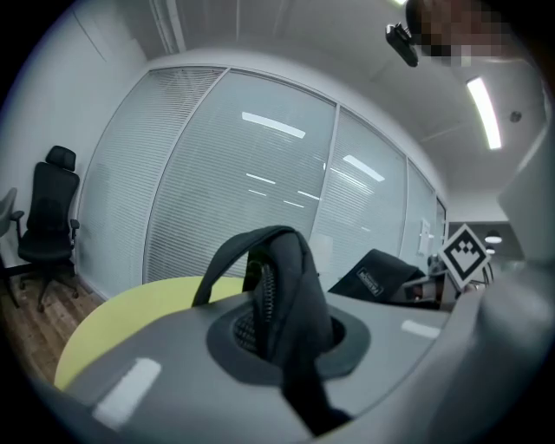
camera to pixel (227, 147) distance pls
=> About 0.781 meters.
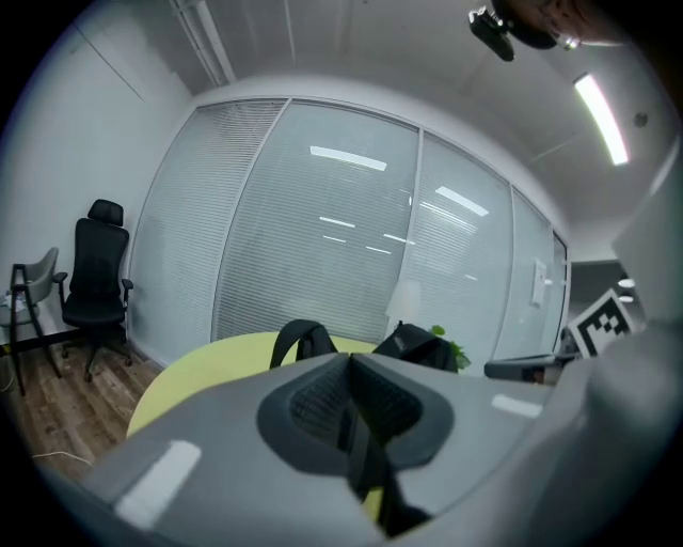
camera to pixel (356, 209) distance pls
=> About 0.948 meters.
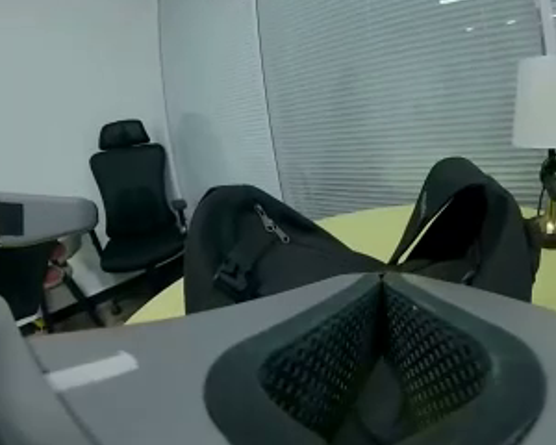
camera to pixel (238, 138) distance pls
=> About 1.429 meters.
